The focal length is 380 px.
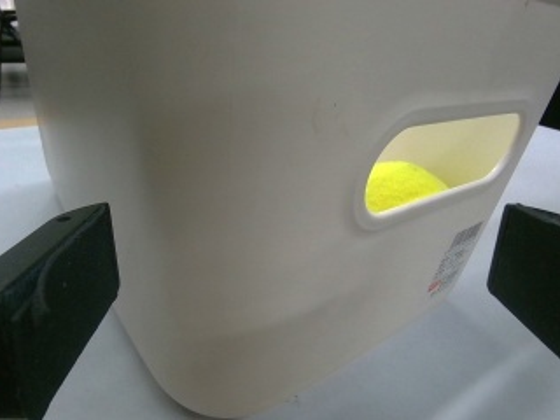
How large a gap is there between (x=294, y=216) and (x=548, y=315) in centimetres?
5.9

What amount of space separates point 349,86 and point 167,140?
0.045m

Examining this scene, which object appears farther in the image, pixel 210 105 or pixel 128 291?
pixel 128 291

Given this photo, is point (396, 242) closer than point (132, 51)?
No

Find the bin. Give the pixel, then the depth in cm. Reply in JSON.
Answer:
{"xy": [242, 175], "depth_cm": 9.1}

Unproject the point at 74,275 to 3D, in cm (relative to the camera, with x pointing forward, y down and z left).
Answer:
(7.5, 1.3, 4.2)

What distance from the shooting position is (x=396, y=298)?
174 mm

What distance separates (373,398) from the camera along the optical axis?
0.165 meters

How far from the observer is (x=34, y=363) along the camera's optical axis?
2.50 inches

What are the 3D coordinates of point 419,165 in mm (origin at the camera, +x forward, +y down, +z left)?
(225, -26, -81)

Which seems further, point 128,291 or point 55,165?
point 55,165

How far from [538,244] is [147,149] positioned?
0.086 meters

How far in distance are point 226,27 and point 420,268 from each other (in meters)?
0.138

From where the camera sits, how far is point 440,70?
0.108 meters

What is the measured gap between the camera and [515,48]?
0.409 feet

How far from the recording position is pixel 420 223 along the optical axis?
148 mm

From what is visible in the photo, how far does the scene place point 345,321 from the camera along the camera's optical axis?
6.11 inches

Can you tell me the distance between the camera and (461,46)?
0.354 feet

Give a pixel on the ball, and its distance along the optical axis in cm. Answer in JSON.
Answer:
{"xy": [403, 186], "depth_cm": 21.1}
